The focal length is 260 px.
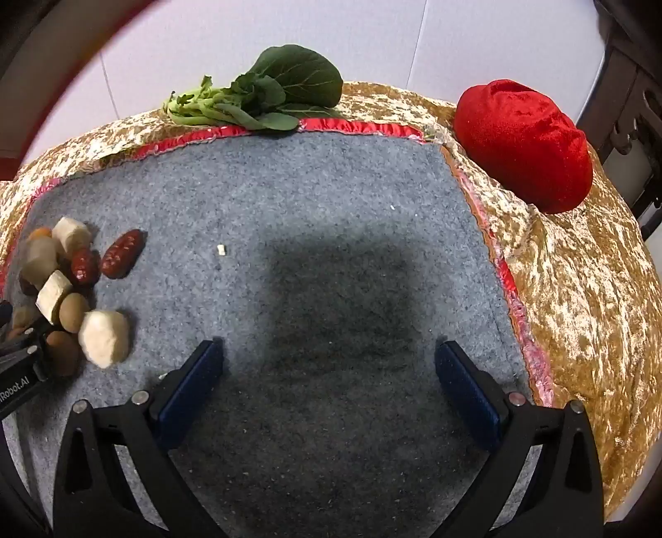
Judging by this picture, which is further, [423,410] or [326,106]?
[326,106]

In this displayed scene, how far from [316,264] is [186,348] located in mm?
72

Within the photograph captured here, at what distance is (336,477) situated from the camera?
0.248 feet

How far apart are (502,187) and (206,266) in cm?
23.9

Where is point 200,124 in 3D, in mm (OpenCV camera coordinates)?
(-119, -138, 185)

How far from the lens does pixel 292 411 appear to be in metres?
0.089

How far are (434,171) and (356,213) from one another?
0.067 m

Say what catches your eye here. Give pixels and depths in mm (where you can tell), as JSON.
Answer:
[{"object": "gold cloth", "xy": [579, 290]}, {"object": "leafy green vegetable", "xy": [265, 91], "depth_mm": 139}, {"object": "small white crumb", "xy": [222, 249], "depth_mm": 119}]

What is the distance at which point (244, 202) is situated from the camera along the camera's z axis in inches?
5.16

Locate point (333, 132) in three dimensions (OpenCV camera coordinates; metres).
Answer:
(0.004, -0.097, 0.157)

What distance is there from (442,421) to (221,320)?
10.7 cm

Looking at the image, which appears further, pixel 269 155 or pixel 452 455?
pixel 269 155

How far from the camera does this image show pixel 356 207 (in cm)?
13.3

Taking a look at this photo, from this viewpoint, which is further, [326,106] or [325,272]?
[326,106]

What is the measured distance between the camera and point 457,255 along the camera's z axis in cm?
12.4

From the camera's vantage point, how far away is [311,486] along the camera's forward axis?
0.072 meters

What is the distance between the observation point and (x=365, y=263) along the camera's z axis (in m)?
0.120

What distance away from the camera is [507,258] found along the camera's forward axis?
0.124 m
